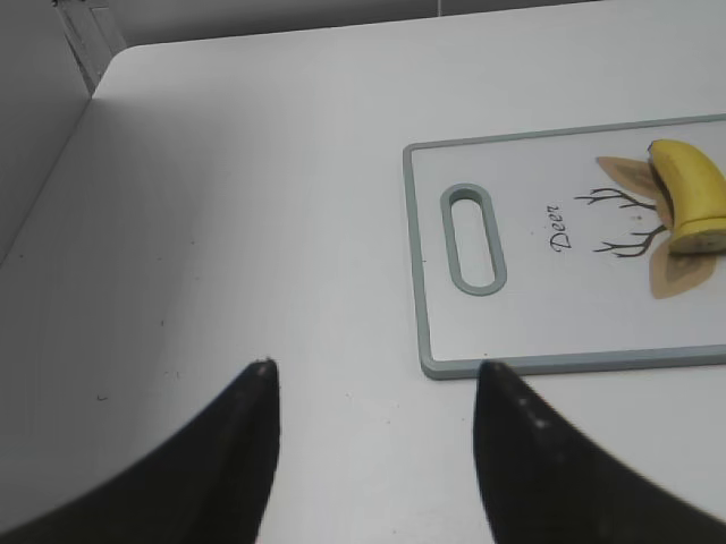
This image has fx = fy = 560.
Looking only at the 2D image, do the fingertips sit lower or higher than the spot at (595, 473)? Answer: higher
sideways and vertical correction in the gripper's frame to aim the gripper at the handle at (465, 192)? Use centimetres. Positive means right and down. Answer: +7.6, +3.7
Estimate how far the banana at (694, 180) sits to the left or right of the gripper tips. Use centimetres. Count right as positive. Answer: +23.0
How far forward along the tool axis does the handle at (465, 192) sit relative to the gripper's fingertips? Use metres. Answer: 0.340
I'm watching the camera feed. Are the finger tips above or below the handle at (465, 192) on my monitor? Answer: below
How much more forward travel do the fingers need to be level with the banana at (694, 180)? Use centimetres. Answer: 29.4
